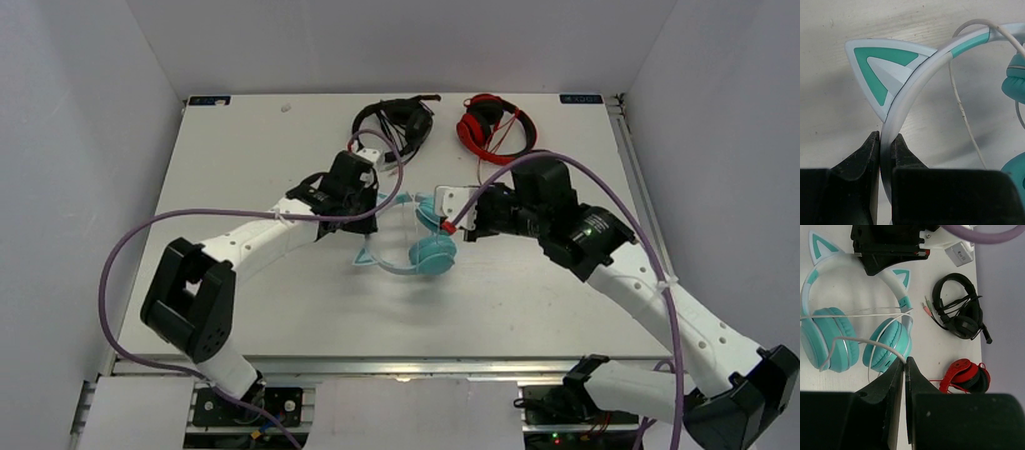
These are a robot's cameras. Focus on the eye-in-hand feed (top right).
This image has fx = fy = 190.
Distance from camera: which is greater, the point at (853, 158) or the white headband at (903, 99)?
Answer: I'd go with the white headband at (903, 99).
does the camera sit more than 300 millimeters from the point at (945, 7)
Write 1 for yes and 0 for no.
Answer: 0
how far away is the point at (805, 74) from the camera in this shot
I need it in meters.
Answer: It's about 0.192 meters away.
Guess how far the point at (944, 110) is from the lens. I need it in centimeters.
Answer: Around 24.3 centimeters.
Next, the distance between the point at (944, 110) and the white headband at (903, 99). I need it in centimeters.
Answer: That's roughly 13.5 centimeters.
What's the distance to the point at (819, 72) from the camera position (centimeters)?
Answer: Somewhere near 19.6 centimeters.
